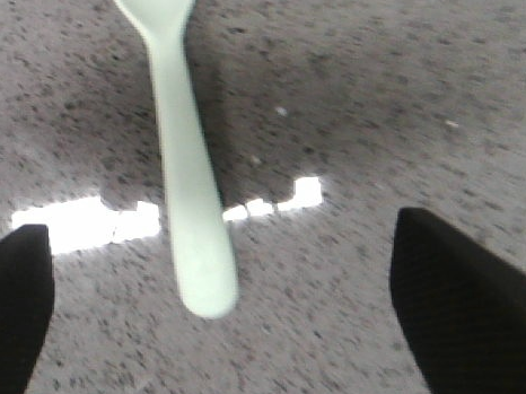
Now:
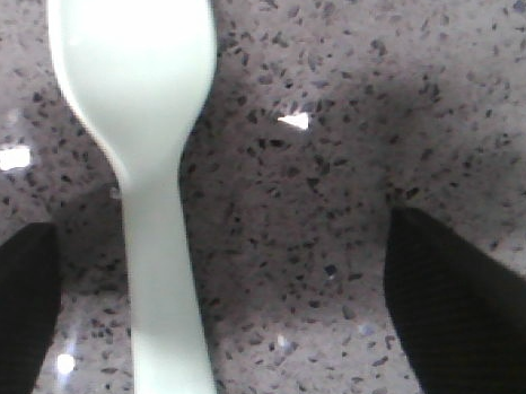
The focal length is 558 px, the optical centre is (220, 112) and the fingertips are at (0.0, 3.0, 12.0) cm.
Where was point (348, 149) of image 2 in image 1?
[284, 32]
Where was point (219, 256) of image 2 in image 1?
[211, 103]
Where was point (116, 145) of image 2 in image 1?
[144, 23]
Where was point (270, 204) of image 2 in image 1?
[239, 69]
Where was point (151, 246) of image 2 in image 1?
[169, 83]
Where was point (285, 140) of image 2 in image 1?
[243, 28]
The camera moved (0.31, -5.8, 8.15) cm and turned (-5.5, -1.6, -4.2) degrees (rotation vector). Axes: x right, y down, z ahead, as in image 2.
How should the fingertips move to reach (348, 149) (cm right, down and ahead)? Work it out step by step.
Match in image 1: (284, 32)
Lens distortion: small
Corrected for the turn = (284, 32) rotated by (5.5, 1.6, 4.2) degrees = (309, -18)
Disparity in y = -18 - 149 = -167 px
Pixels from centre = -18 - 112 = -130 px
Depth = (focal length · move down - pixels from centre · move ahead) / disparity = (558 · (-5.8) - (-130) · 8.15) / (-167) = (-3236.4 - (-1059.5)) / (-167) = -2176.9 / (-167) = 13.0 cm
Right of the camera = (x - centre x) · depth / focal length = (348 - 220) · 13.0 / 558 = 3.0 cm
Down from the camera = (y - centre y) · depth / focal length = (149 - 112) · 13.0 / 558 = 0.9 cm
Offset = (right, down, depth) - fingertips = (3.0, 0.9, 13.0) - (0.0, 3.0, 12.0) = (3.0, -2.1, 1.0) cm
Is that point where the fingertips would close? no
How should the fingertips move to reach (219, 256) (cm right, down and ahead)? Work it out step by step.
Match in image 1: (211, 103)
Lens distortion: small
Corrected for the turn = (211, 103) rotated by (5.5, 1.6, 4.2) degrees = (229, 49)
Disparity in y = 49 - 256 = -207 px
Pixels from centre = 49 - 112 = -63 px
Depth = (focal length · move down - pixels from centre · move ahead) / disparity = (558 · (-5.8) - (-63) · 8.15) / (-207) = (-3236.4 - (-513.45)) / (-207) = -2722.95 / (-207) = 13.2 cm
Right of the camera = (x - centre x) · depth / focal length = (219 - 220) · 13.2 / 558 = 0.0 cm
Down from the camera = (y - centre y) · depth / focal length = (256 - 112) · 13.2 / 558 = 3.4 cm
Offset = (right, down, depth) - fingertips = (0.0, 3.4, 13.2) - (0.0, 3.0, 12.0) = (0.0, 0.4, 1.2) cm
Is that point where the fingertips would close? maybe
